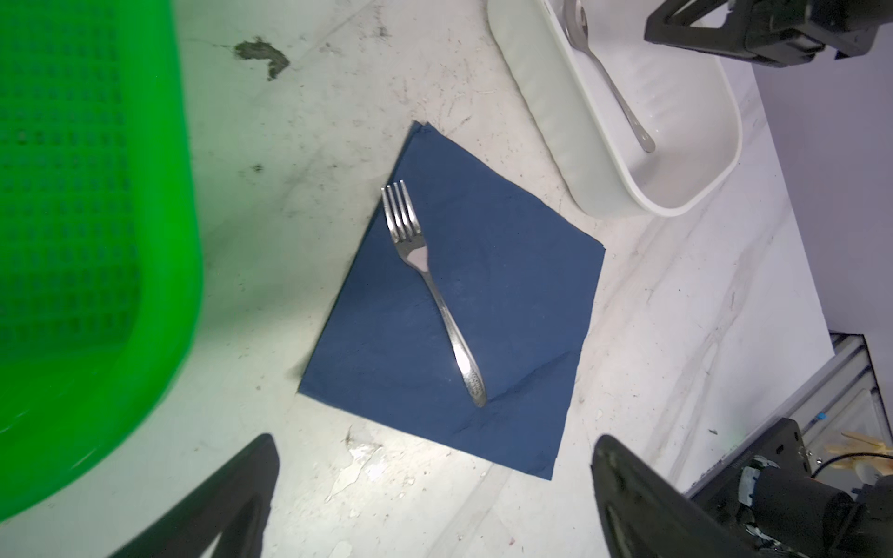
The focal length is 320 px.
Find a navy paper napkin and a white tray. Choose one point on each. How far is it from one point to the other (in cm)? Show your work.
Navy paper napkin: pixel (516, 264), depth ~ 26.0 cm
White tray: pixel (671, 82), depth ~ 30.8 cm
Offset in the image plane ~ 23.5 cm
Depth offset = 30.8 - 26.0 = 4.8 cm
Distance = sqrt(offset in the image plane**2 + depth offset**2) = sqrt(23.5**2 + 4.8**2) = 24.0 cm
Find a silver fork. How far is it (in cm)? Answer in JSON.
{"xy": [404, 227], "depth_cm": 22.9}
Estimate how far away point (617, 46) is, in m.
0.320
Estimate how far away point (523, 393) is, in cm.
25.1
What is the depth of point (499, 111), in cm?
27.2
